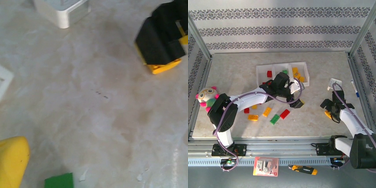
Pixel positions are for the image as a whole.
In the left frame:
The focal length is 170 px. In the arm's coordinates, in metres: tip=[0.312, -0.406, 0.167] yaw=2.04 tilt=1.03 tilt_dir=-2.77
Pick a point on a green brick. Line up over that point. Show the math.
Green brick: pixel (60, 181)
Where the gripper would land: (95, 173)
Offset right in the picture ≈ -0.041 m
Offset up in the picture ≈ -0.010 m
Picture right, in the arm's axes = (cos(yaw), sin(yaw)) = (cos(2.04), sin(2.04)) = (-0.452, 0.892)
Picture up, in the arm's axes = (-sin(yaw), cos(yaw)) = (-0.892, -0.452)
Move = offset right × picture right + offset up × picture up = -0.041 × (-0.452, 0.892) + (-0.010) × (-0.892, -0.452) = (0.027, -0.032) m
Goal = tip + move = (0.312, -0.406) + (0.027, -0.032) = (0.339, -0.438) m
Length of the move = √(0.027² + (-0.032)²) = 0.042 m
Already lined up (within 0.02 m)? 0.042 ≥ 0.02, so no
